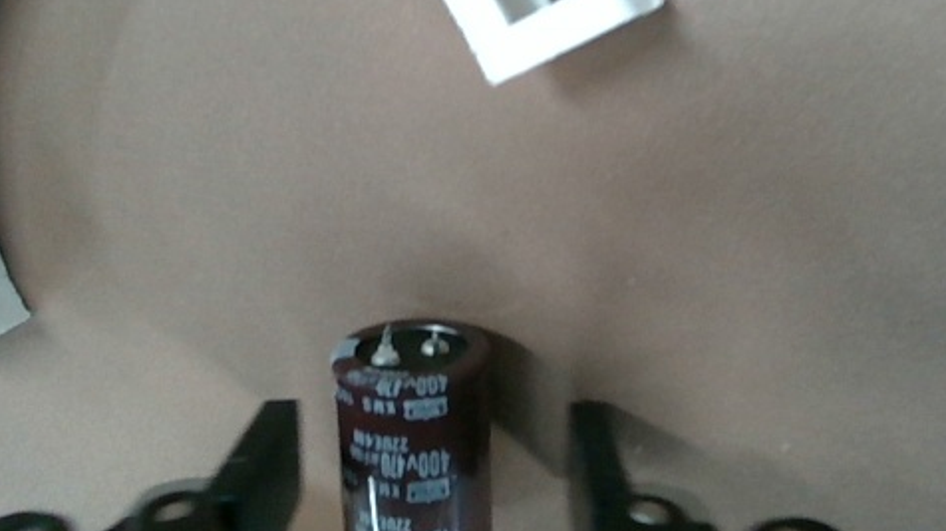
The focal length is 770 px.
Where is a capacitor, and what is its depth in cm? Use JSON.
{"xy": [414, 396], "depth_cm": 13.3}
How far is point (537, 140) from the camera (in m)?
0.145
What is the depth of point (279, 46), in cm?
15.9
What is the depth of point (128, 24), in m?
0.170
